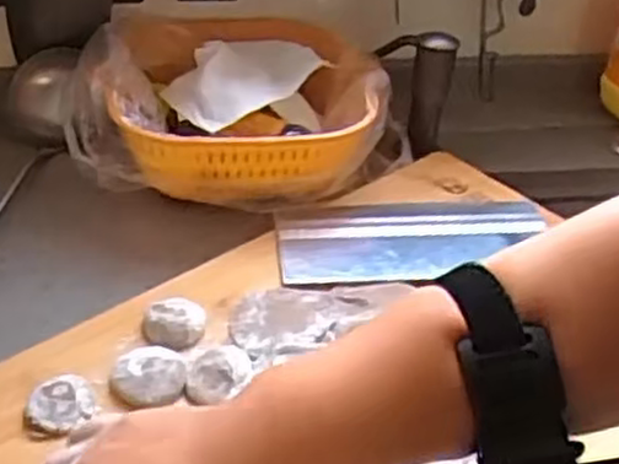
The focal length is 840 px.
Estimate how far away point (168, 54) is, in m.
0.706
